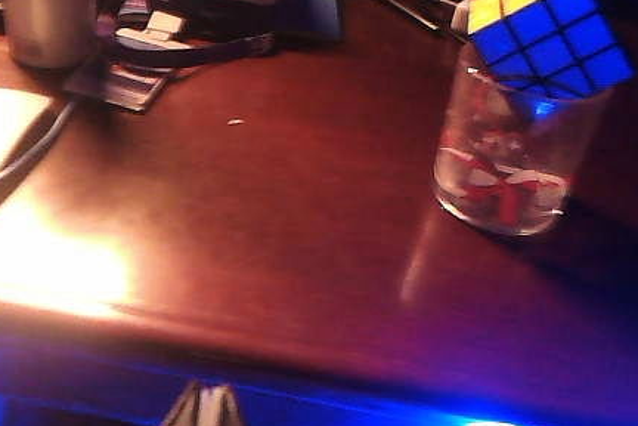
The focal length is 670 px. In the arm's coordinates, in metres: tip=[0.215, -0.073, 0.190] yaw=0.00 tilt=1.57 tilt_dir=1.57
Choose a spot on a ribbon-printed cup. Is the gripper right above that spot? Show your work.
Ribbon-printed cup: pixel (502, 170)
Going straight down, the gripper lands: below the picture
Gap right in the picture ≈ 0.133 m
Gap up in the picture ≈ 0.236 m
Picture right, in the arm's axes = (cos(yaw), sin(yaw)) = (cos(0.00), sin(0.00)) = (1.000, 0.000)
Picture up, in the arm's axes = (-sin(yaw), cos(yaw)) = (0.000, 1.000)
Move = gap right × picture right + gap up × picture up = 0.133 × (1.000, 0.000) + 0.236 × (0.000, 1.000) = (0.133, 0.236) m
Target = tip + move = (0.215, -0.073) + (0.133, 0.236) = (0.348, 0.163) m
Distance to move = √(0.133² + 0.236²) = 0.271 m
Lined up (within 0.02 m)? 0.271 ≥ 0.02, so no
